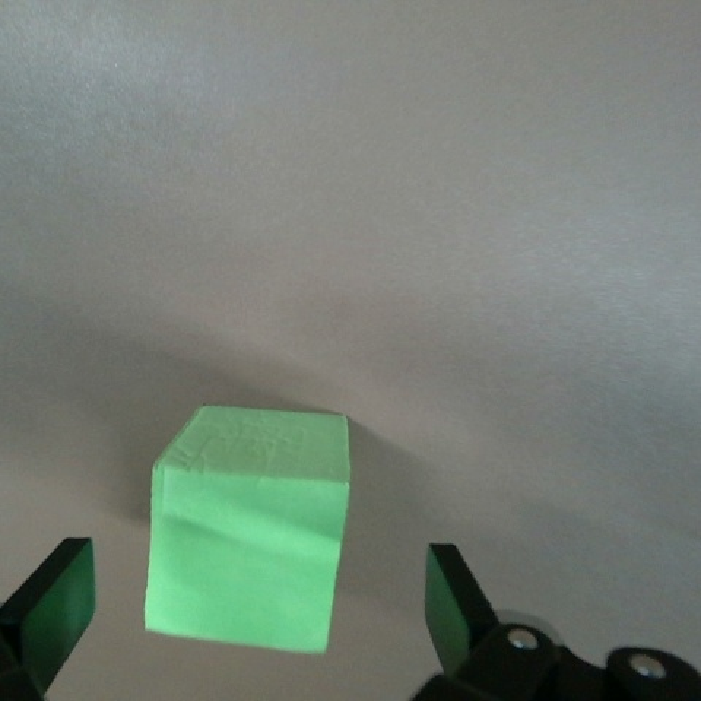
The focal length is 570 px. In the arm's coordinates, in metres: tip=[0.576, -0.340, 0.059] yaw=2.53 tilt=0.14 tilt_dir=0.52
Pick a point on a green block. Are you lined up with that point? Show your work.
Green block: at (251, 482)
Spot straight below the gripper: (261, 570)
Error right in the image ≈ -0.002 m
Error up in the image ≈ 0.027 m
Image right, in the arm's axes = (cos(yaw), sin(yaw)) = (cos(2.53), sin(2.53)) = (-0.819, 0.574)
Image up, in the arm's axes = (-sin(yaw), cos(yaw)) = (-0.574, -0.819)
Move = error right × image right + error up × image up = -0.002 × (-0.819, 0.574) + 0.027 × (-0.574, -0.819) = (-0.014, -0.023) m
Target = tip + move = (0.576, -0.340) + (-0.014, -0.023) = (0.562, -0.363) m
Length of the move = √((-0.014)² + (-0.023)²) = 0.027 m
Lined up (within 0.02 m)? 0.027 ≥ 0.02, so no
